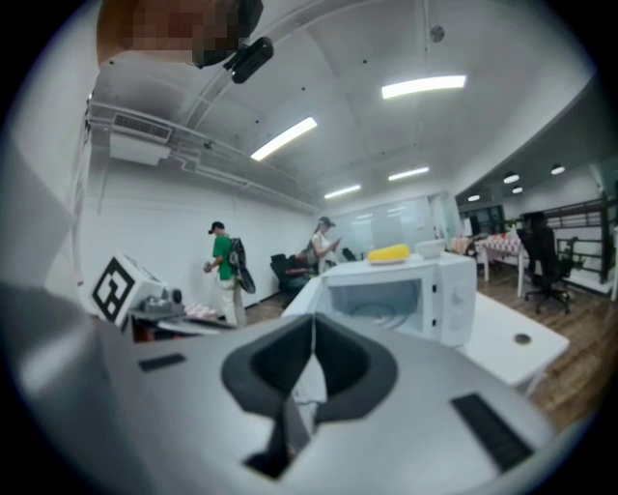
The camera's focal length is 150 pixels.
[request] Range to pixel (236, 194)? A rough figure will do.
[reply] 3.26 m
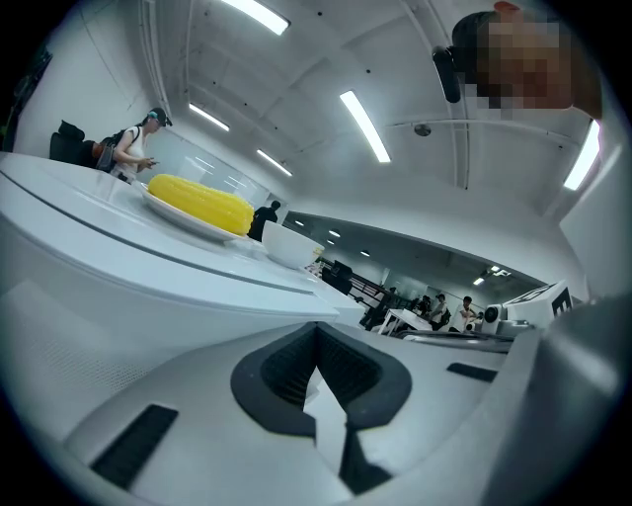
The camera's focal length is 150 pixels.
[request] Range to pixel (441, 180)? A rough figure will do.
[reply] 2.30 m
